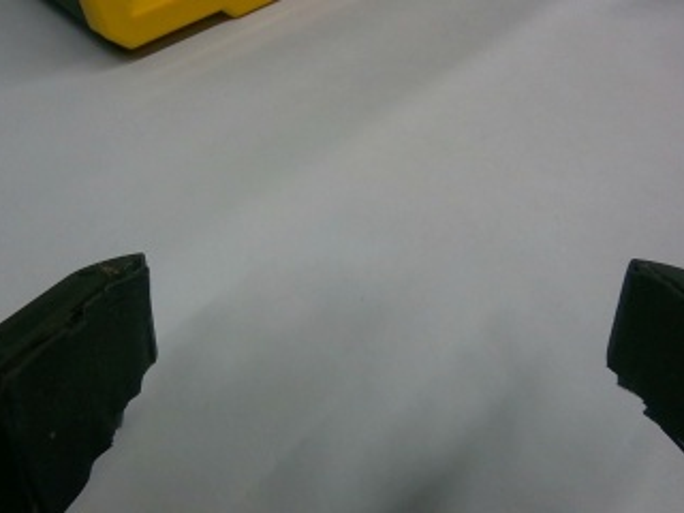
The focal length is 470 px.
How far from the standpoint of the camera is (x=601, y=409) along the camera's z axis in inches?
5.61

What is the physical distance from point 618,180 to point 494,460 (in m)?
0.14

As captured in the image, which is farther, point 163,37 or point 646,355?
point 163,37

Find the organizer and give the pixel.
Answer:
(167, 18)

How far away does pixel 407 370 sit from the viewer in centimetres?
14.8

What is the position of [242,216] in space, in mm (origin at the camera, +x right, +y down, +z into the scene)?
(-39, -16, 182)

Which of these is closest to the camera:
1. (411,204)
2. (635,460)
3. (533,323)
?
(635,460)

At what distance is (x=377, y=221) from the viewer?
7.22 inches

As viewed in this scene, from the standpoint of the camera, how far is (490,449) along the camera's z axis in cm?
13.5

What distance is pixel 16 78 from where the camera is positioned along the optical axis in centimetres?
23.5

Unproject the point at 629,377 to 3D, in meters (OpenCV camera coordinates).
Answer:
(0.053, 0.022, 0.086)

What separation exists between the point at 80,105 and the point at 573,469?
0.824ft

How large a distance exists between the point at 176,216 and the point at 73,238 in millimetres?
38

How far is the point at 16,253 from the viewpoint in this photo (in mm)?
168

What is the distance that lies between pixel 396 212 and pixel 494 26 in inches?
6.32

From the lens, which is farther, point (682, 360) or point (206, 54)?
point (206, 54)

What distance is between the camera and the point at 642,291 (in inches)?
3.21

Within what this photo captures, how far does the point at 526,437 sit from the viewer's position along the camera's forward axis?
137mm
